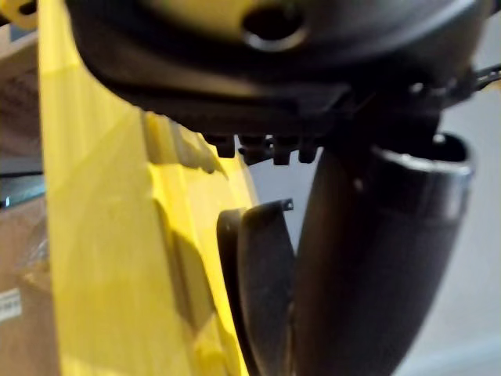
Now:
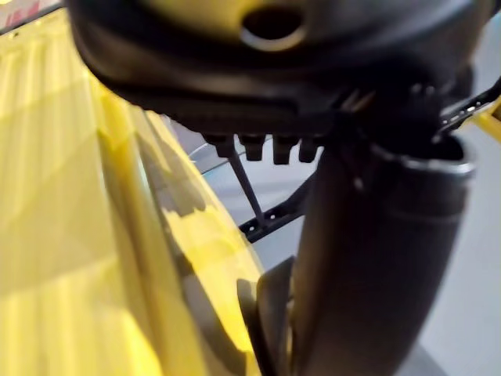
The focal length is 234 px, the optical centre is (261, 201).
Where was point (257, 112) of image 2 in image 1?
on the gripper
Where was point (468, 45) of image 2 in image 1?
on the gripper
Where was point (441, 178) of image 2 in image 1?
on the gripper
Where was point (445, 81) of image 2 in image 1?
on the gripper
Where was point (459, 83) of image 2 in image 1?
on the gripper
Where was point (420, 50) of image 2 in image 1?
on the gripper
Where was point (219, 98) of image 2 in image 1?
on the gripper
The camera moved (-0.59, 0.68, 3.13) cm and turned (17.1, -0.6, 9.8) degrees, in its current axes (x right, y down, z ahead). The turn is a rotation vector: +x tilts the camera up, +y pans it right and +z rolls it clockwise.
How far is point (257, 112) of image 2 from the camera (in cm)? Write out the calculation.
In image 1: it moves with the camera, so can't triangulate
Depth ≈ 5.0 cm
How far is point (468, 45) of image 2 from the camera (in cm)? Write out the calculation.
In image 1: it moves with the camera, so can't triangulate
Depth ≈ 4.3 cm
